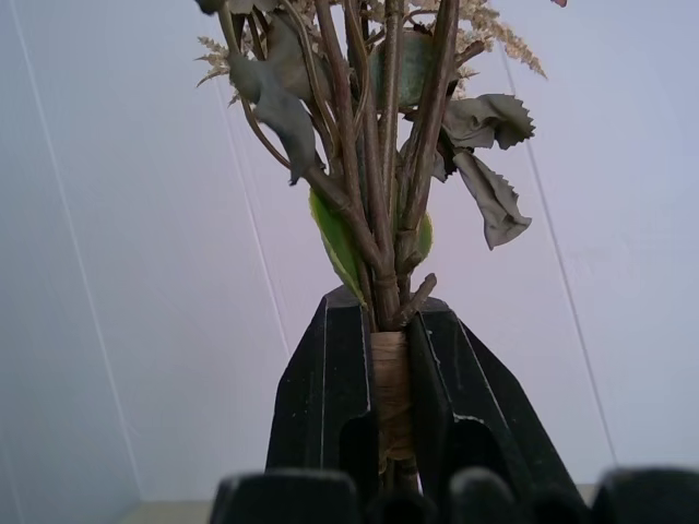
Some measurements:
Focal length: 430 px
Quick one: depth of the point at (x=380, y=178)? Answer in millimeters. 89 millimetres.
At what distance from the camera does the point at (x=678, y=405) appear? Answer in millimeters. 502 millimetres.
Which has the lower depth value, the point at (x=542, y=352) or the point at (x=92, y=273)? The point at (x=542, y=352).
Calculate the distance from the point at (x=345, y=247) to the point at (x=542, y=352). Answer in millimeters. 539 millimetres.
distance from camera to the point at (x=345, y=247)? Answer in millimeters. 89 millimetres.
I want to know how far the point at (x=411, y=91) is from the camera. Answer in millimeters. 98 millimetres.
What depth does the camera see the point at (x=625, y=162) at? Answer in millimeters. 509 millimetres.
how far is the point at (x=380, y=178) from the point at (x=92, y=273) in real life
Answer in millimeters. 857 millimetres.
